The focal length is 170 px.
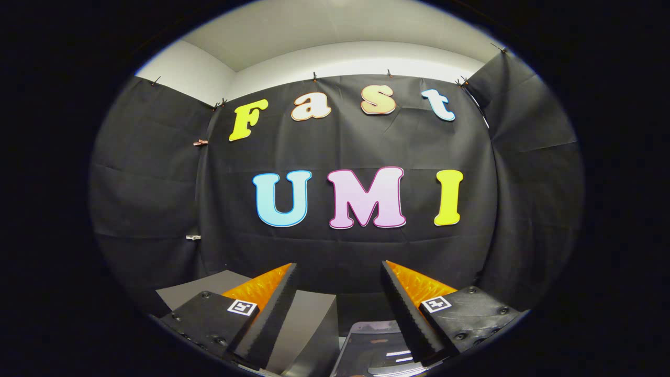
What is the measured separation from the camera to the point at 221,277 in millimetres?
401

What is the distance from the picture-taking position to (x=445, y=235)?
735mm

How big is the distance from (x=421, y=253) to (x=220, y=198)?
1.216 m

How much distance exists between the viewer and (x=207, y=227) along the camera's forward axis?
885mm

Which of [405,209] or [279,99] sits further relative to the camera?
[279,99]

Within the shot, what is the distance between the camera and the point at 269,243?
849 millimetres

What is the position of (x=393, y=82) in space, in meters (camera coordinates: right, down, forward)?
(0.351, -0.842, 0.841)

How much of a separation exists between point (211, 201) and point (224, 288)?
0.810m

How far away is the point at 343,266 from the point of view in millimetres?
797

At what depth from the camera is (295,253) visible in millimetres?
831

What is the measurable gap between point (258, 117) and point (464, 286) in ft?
5.843

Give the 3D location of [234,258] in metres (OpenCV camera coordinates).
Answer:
(-0.671, 0.462, 0.874)

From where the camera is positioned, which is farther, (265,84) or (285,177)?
(265,84)

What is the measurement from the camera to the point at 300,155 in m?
0.868

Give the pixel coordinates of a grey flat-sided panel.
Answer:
(309,327)

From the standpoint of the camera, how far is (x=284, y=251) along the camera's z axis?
2.750 ft

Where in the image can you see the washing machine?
(379,348)

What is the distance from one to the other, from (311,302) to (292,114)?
104.7cm

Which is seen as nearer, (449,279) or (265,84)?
(449,279)
